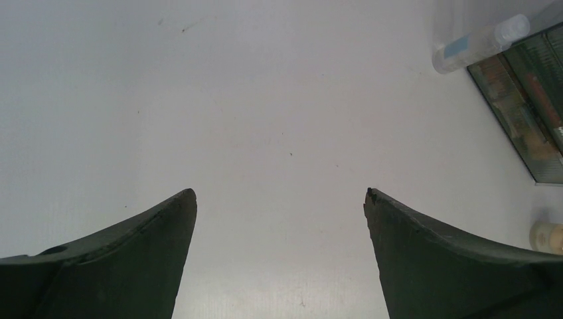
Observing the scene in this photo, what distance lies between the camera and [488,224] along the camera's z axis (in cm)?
45.7

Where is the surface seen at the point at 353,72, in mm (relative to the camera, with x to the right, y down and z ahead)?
(99, -123, 398)

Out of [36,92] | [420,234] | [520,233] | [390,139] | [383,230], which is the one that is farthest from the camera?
[520,233]

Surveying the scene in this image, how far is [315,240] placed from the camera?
1.217 feet

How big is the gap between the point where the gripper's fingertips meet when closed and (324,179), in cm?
23.6

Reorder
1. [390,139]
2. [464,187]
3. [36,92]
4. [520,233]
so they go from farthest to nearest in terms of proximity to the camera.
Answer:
[520,233], [464,187], [390,139], [36,92]

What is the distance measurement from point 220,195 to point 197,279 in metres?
0.099

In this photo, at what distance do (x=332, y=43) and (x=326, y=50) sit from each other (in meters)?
0.014

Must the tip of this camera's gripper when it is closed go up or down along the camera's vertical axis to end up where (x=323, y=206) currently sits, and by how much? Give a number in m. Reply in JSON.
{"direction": "down", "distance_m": 0.043}

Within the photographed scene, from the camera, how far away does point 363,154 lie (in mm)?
397

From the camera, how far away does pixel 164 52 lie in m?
0.328

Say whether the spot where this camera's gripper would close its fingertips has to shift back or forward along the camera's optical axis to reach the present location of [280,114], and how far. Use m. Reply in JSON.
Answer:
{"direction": "forward", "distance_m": 0.215}

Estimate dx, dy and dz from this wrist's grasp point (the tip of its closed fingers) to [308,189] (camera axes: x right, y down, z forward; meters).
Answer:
(0.035, 0.019, 0.222)

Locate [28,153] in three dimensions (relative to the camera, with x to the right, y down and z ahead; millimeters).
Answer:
(-258, -7, 286)

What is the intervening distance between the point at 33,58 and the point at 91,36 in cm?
5.9

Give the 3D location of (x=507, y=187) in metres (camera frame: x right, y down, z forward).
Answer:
(0.377, 0.045, 0.473)

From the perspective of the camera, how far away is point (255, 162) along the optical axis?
0.353 meters

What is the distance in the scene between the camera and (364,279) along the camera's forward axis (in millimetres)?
389

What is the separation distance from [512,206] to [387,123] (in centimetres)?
27.7

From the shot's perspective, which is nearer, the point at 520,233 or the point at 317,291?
the point at 317,291

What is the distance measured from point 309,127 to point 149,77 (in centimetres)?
20.0

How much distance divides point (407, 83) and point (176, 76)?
1.065ft

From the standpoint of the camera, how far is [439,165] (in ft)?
1.425

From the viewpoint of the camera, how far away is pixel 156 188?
31.9 centimetres

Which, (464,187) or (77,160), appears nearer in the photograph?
(77,160)

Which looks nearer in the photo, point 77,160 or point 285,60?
point 77,160

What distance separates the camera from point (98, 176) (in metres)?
0.303
